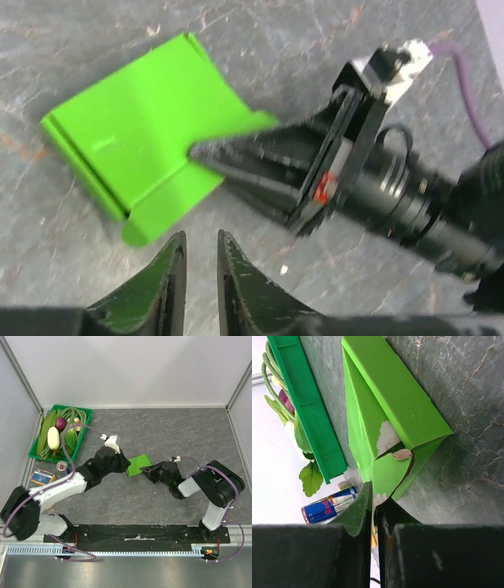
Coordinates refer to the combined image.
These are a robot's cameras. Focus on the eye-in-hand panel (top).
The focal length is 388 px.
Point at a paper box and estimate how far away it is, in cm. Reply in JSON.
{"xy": [143, 141], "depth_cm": 25.2}
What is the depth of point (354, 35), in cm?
41.4
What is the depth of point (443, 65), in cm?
48.8
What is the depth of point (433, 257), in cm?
25.0
